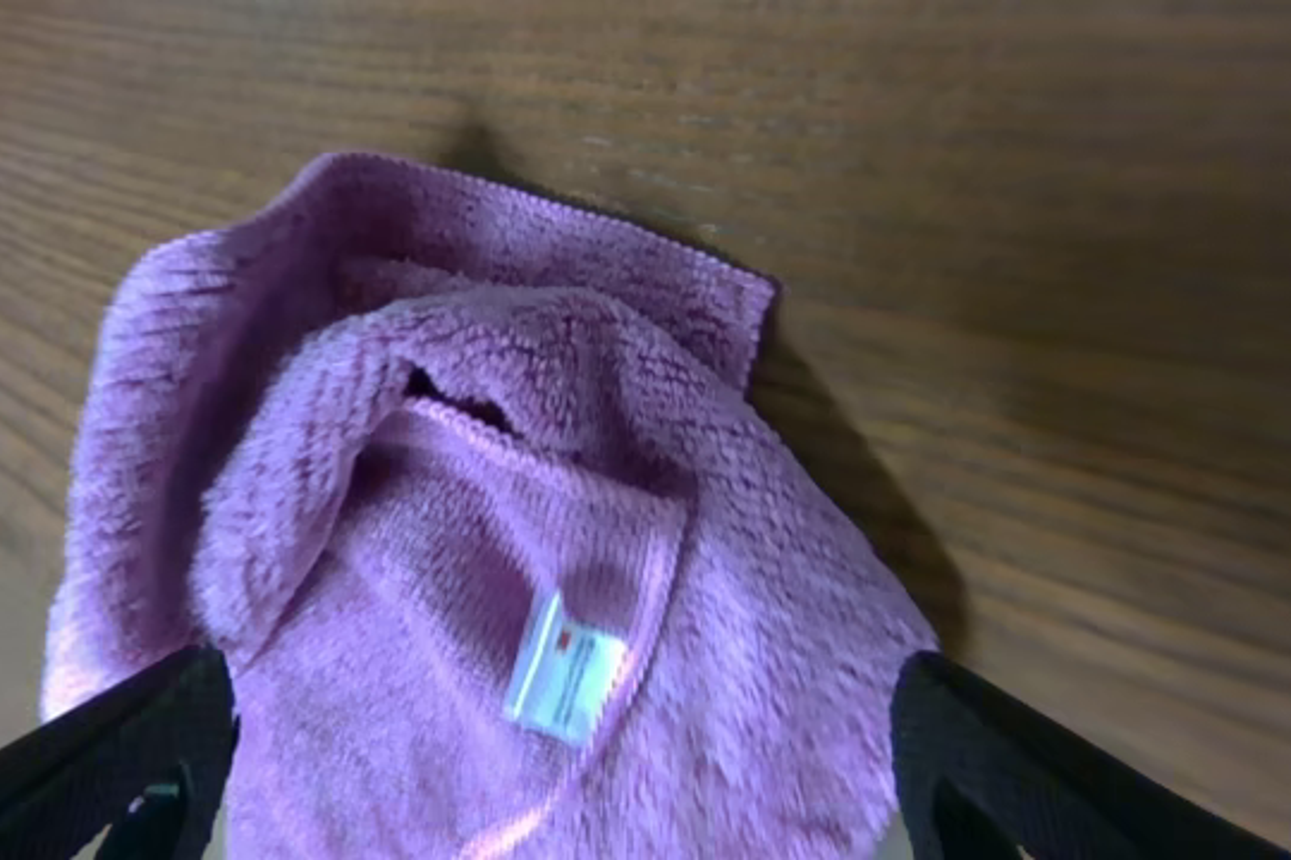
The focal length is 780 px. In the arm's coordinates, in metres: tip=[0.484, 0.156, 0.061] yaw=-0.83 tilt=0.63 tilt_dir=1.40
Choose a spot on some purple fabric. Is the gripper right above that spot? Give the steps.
Purple fabric: at (421, 421)
Where the gripper would land: (661, 637)
Error right in the image ≈ -0.040 m
Error up in the image ≈ 0.038 m
Image right, in the arm's axes = (cos(yaw), sin(yaw)) = (cos(-0.83), sin(-0.83)) = (0.675, -0.738)
Image up, in the arm's axes = (-sin(yaw), cos(yaw)) = (0.738, 0.675)
Move = error right * image right + error up * image up = -0.040 * (0.675, -0.738) + 0.038 * (0.738, 0.675) = (0.001, 0.055) m
Goal = tip + move = (0.484, 0.156) + (0.001, 0.055) = (0.485, 0.211) m
Distance to move = sqrt(0.001^2 + 0.055^2) = 0.055 m
Lined up (within 0.02 m)? 0.055 >= 0.02, so no
